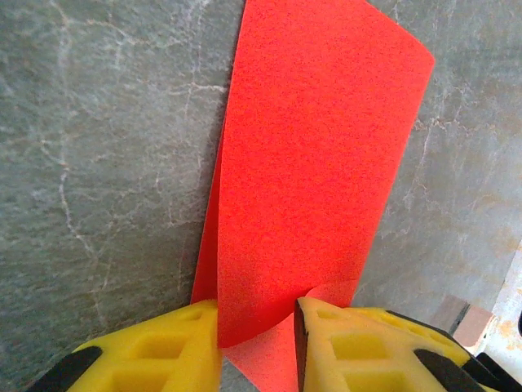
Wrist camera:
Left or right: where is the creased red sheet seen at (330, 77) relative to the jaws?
right

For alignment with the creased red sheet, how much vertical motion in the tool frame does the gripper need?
up by 6.2 cm

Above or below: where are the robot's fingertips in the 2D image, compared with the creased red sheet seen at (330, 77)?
below

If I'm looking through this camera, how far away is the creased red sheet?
about 10.2 cm

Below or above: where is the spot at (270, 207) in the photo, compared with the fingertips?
above

